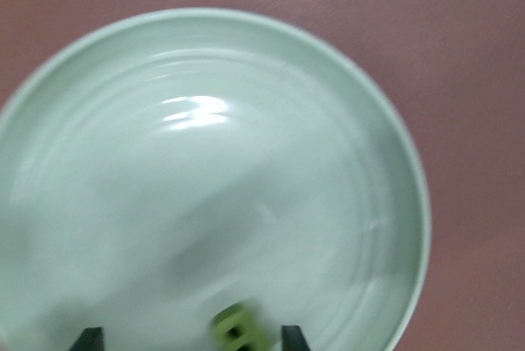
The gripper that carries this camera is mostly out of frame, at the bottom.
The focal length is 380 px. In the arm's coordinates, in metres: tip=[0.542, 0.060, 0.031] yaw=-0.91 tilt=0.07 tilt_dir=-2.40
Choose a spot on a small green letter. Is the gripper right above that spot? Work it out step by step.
Small green letter: at (235, 334)
Where the gripper would land: (194, 308)
Gap right in the image ≈ 0.020 m
Gap up in the image ≈ -0.013 m
Image right, in the arm's axes = (cos(yaw), sin(yaw)) = (cos(-0.91), sin(-0.91)) = (0.614, -0.790)
Image up, in the arm's axes = (-sin(yaw), cos(yaw)) = (0.790, 0.614)
Move = gap right · image right + gap up · image up = 0.020 · (0.614, -0.790) + (-0.013) · (0.790, 0.614) = (0.002, -0.024) m
Target = tip + move = (0.542, 0.060) + (0.002, -0.024) = (0.544, 0.036) m
Distance to move = √(0.002² + (-0.024)²) = 0.024 m
Lined up (within 0.02 m)? 0.024 ≥ 0.02, so no
